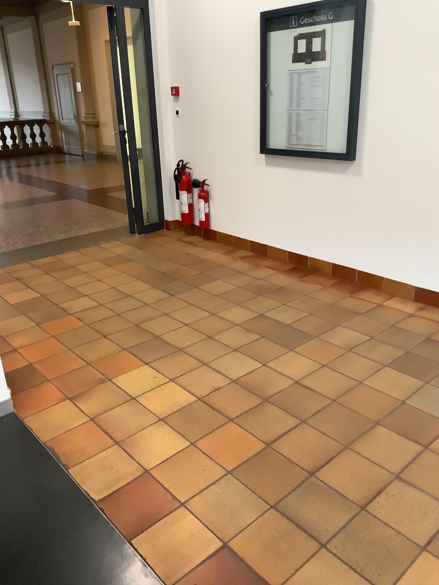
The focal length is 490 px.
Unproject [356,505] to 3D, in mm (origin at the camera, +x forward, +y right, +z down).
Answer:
(1890, 537, 851)

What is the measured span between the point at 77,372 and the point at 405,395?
5.96 feet

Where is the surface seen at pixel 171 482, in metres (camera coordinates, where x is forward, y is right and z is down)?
(2.02, -0.20, 0.82)

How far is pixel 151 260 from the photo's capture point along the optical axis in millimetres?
4660

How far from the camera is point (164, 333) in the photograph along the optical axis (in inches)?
129

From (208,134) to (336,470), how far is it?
3.74 metres

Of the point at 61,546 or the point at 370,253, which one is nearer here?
the point at 61,546

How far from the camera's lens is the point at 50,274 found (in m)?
4.38

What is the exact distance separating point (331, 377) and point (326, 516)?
1.00m

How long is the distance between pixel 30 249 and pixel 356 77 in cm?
347

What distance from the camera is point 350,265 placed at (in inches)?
162

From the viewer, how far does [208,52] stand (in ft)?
15.1

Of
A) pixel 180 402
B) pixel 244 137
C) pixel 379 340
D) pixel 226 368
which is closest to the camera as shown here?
pixel 180 402

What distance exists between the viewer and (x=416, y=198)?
3.47 m

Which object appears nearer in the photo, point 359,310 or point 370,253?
point 359,310

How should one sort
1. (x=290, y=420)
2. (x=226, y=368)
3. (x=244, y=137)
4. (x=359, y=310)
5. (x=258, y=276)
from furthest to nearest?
(x=244, y=137) > (x=258, y=276) > (x=359, y=310) > (x=226, y=368) > (x=290, y=420)

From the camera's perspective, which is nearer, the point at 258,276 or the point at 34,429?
the point at 34,429

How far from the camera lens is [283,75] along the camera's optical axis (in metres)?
4.01

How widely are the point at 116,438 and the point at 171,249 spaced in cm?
290

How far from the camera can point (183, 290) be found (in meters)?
3.98

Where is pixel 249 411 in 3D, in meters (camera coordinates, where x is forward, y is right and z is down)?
(2.47, 0.16, 0.64)

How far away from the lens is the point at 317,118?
3893mm

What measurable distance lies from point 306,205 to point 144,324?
1.82m
